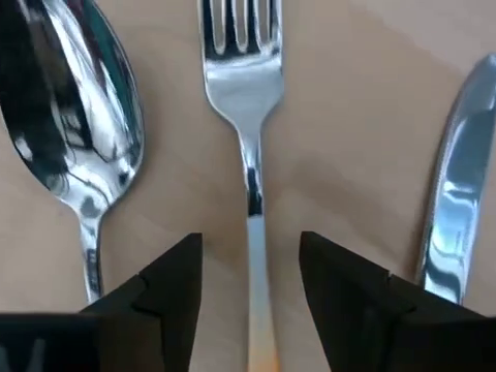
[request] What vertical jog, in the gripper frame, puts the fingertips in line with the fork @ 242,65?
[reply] It's 5.5 centimeters up.
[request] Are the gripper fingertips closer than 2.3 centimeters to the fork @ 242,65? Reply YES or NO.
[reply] NO
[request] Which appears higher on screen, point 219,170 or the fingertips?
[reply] Point 219,170 is higher in the image.
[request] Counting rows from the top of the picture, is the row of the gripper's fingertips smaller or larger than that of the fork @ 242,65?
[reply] The row number is larger for the gripper's fingertips.
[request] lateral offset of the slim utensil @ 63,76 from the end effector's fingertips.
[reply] Close to 5.4 centimeters to the left.
